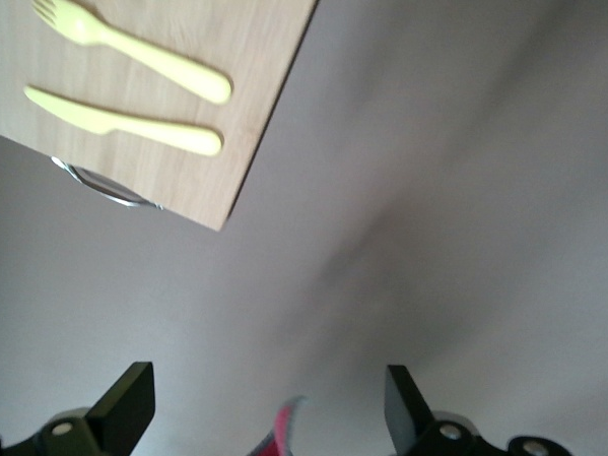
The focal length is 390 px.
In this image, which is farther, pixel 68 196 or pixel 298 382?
pixel 298 382

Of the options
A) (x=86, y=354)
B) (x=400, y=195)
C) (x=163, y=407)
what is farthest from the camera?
(x=163, y=407)

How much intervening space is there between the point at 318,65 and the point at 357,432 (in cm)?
50.4

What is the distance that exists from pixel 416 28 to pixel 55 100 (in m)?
0.297

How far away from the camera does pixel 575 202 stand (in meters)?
0.333

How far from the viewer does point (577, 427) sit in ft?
1.623

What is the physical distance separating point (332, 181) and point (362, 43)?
0.116 metres

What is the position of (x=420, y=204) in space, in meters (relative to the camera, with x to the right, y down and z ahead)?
(0.105, -0.021, 0.354)

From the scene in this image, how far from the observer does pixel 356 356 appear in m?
0.477

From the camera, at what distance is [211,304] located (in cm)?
46.2

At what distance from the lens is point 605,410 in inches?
18.54

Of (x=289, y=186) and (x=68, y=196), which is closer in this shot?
(x=289, y=186)

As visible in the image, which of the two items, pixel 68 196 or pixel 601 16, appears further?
pixel 68 196

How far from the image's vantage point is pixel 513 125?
305 mm

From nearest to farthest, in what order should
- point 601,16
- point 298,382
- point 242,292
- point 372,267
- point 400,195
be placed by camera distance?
point 601,16, point 400,195, point 372,267, point 242,292, point 298,382

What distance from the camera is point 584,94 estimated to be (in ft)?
0.941

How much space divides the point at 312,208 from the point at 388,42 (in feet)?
0.508

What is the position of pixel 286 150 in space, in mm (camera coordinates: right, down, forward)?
(-15, -67, 343)

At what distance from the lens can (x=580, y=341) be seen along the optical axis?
0.416 metres

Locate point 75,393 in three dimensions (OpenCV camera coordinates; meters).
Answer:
(-0.371, 0.268, 0.626)

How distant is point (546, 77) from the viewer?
0.284 meters

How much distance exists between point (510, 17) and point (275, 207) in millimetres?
235

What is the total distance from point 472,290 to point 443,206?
0.106 meters
